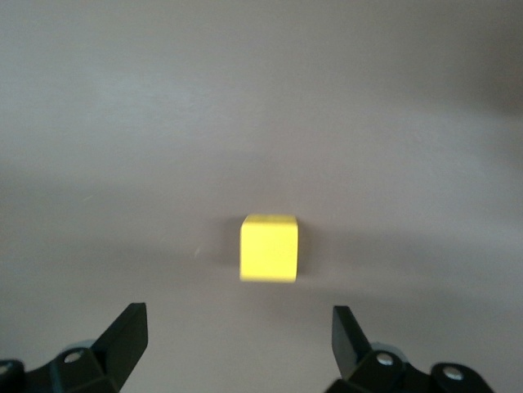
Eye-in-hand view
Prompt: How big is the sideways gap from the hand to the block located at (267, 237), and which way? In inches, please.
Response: It comes to 0.6 in right.

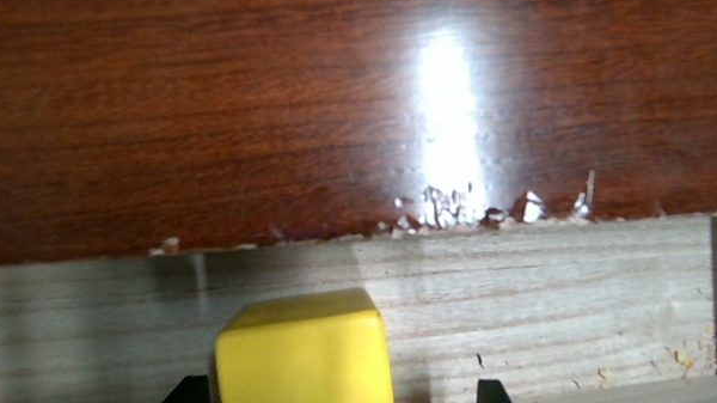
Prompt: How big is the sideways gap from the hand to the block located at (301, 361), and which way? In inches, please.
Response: It comes to 0.5 in left.

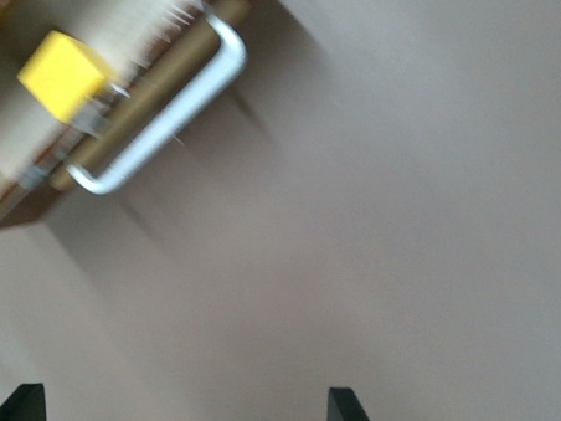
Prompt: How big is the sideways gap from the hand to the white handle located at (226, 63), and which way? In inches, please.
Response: It comes to 0.6 in right.

